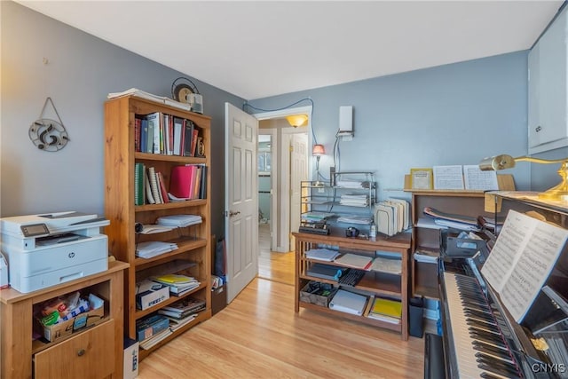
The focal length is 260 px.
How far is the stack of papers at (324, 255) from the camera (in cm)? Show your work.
Opposite edges: (306, 251), (337, 256)
Actual size ≈ 28.5 cm
Size in the image = sqrt((337 - 306)^2 + (256 - 251)^2) = 31 px
Distance from the camera = focal length * actual size / size in the image = 260 * 28.5 / 31 = 239.0 cm
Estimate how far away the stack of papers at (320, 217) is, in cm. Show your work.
Opposite edges: (300, 216), (336, 216)
Actual size ≈ 33.4 cm
Size in the image = 336 - 300 = 36 px
Distance from the camera = focal length * actual size / size in the image = 260 * 33.4 / 36 = 241.2 cm
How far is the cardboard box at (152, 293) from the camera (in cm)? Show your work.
Opposite edges: (135, 295), (170, 295)
Actual size ≈ 24.7 cm
Size in the image = 170 - 135 = 35 px
Distance from the camera = focal length * actual size / size in the image = 260 * 24.7 / 35 = 183.5 cm
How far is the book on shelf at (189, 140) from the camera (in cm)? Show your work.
Opposite edges: (189, 120), (187, 156)
Actual size ≈ 29.0 cm
Size in the image = sqrt((189 - 187)^2 + (156 - 120)^2) = 36 px
Distance from the camera = focal length * actual size / size in the image = 260 * 29.0 / 36 = 209.4 cm
